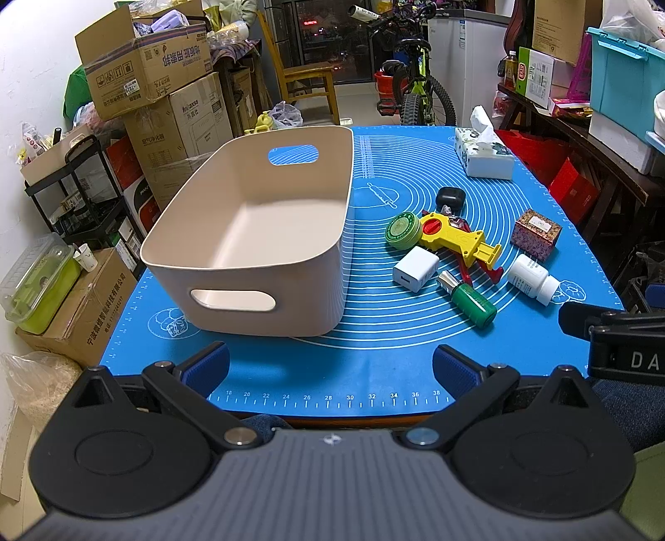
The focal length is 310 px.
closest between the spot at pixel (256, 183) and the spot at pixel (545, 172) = the spot at pixel (256, 183)
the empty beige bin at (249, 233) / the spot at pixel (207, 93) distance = 932 mm
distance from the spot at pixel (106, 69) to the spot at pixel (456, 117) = 1693 mm
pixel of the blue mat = (333, 375)
